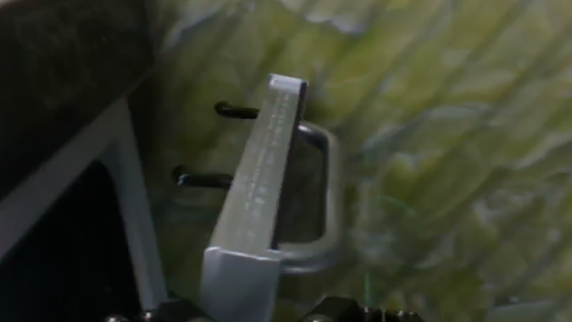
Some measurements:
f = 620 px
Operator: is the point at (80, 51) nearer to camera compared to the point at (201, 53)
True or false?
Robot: True.
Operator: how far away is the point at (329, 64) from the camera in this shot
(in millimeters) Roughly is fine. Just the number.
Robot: 472
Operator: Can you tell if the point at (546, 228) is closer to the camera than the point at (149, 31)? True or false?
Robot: False.
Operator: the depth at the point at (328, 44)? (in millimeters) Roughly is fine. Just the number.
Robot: 466
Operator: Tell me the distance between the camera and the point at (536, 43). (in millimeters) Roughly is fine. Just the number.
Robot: 452
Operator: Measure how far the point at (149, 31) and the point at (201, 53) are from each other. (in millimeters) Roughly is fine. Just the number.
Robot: 48
